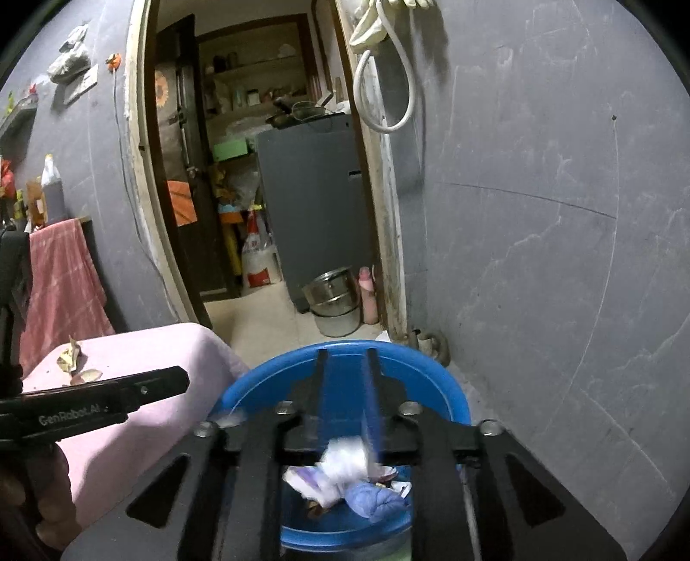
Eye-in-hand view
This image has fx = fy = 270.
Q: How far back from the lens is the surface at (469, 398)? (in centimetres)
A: About 66.9 cm.
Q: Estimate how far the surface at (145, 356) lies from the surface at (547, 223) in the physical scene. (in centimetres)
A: About 62.9 cm.
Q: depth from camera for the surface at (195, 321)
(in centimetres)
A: About 80.6 cm.
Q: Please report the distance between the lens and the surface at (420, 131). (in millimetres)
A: About 651 mm.
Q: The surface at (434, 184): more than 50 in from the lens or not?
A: Nope.
